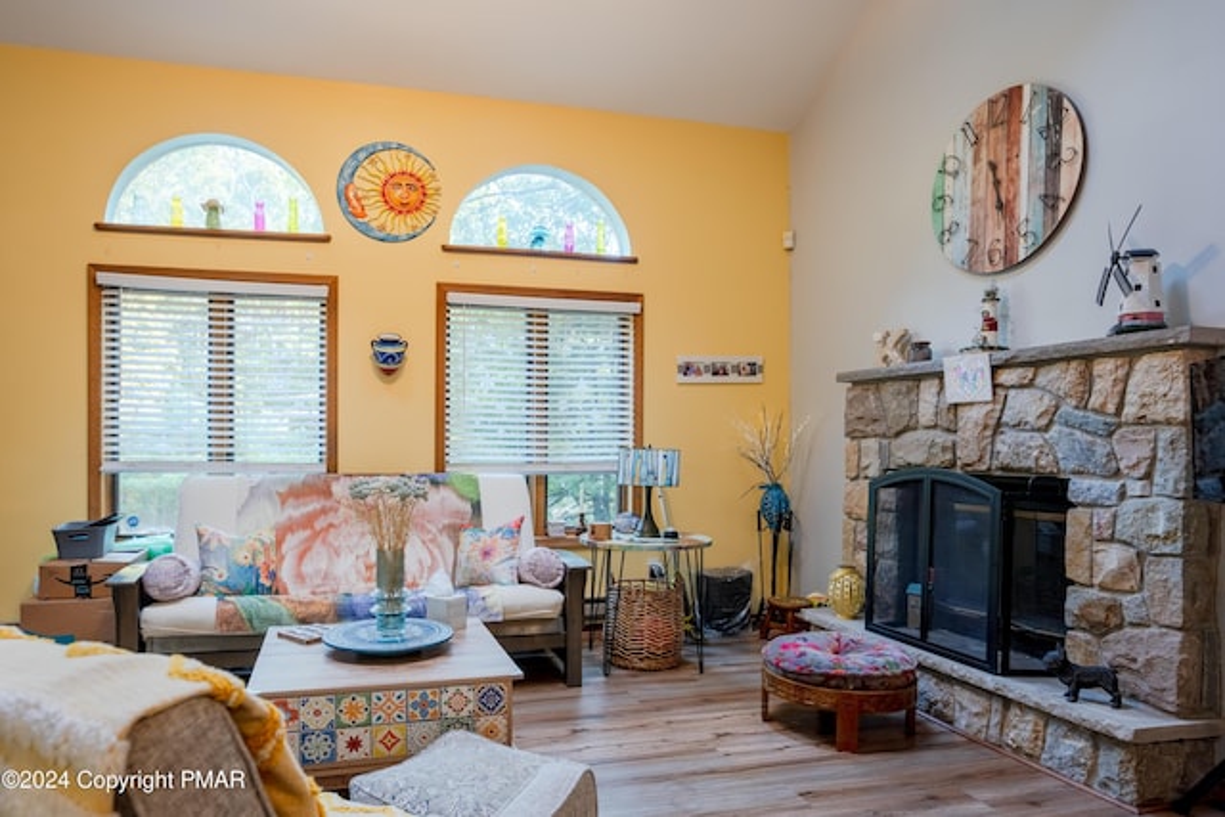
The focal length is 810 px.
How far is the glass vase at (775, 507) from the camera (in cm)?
510.5
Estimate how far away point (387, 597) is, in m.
2.887
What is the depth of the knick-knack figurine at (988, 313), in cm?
357.8
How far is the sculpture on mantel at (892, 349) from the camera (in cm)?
418.4
